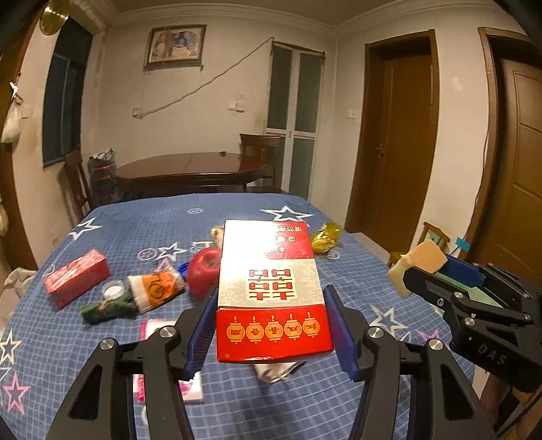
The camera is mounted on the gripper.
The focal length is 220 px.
Range to the spot at pixel <288, 256>, in feet?
=> 0.4 ft.
Would you say the spot at pixel <312, 57> or the spot at pixel <387, 106> is farther from the camera?
=> The spot at pixel <312, 57>.
What's the distance from my viewpoint to the spot at pixel <278, 53>, in feet?
=> 6.1 ft.
How far from the spot at pixel <387, 106> is the spot at pixel <367, 199>, in feet?
=> 3.3 ft.
What's the range from the camera to the spot at pixel <318, 157>, in feet?
=> 8.0 ft.
What's the distance from my viewpoint to the spot at pixel <367, 199>, in feet?
=> 6.9 ft.
What's the depth of the spot at pixel <335, 218> in this frame, in feet?
=> 7.9 ft.
